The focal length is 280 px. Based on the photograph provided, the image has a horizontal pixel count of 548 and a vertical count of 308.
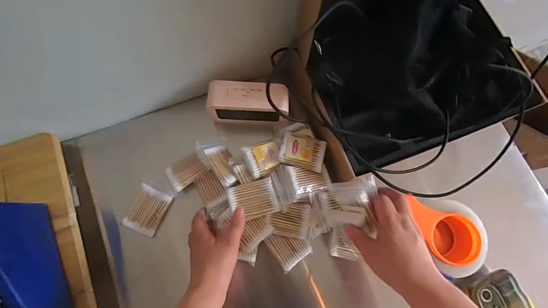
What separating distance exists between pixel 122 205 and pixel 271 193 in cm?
30.8

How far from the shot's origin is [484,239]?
43.1cm

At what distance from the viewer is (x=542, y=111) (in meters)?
0.736

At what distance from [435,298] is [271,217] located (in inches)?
9.48

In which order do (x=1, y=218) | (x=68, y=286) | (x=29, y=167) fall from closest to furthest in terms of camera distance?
(x=1, y=218) < (x=68, y=286) < (x=29, y=167)

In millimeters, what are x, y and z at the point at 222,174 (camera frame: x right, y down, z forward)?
(-84, 34, 448)

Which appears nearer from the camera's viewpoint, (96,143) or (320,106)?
(320,106)

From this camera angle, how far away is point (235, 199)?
426mm

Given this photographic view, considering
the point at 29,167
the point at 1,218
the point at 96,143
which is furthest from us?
the point at 96,143

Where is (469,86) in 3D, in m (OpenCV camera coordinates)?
(0.310, -0.107, 0.438)

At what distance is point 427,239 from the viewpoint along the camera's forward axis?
16.61 inches

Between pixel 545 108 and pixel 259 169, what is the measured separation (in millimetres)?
798

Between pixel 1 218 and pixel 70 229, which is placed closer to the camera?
pixel 1 218

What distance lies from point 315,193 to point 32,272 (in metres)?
0.402

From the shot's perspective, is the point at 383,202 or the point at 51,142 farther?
the point at 51,142

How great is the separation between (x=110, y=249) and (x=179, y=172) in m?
0.197

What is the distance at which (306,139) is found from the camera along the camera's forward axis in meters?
0.464

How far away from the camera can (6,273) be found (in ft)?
1.078

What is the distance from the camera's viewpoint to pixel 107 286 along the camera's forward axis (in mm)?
448

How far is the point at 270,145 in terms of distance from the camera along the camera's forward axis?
0.470 meters

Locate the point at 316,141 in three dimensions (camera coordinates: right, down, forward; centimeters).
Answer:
(7.2, -2.1, 46.5)

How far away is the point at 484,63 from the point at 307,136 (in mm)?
294

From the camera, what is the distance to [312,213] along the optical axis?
45.6 cm
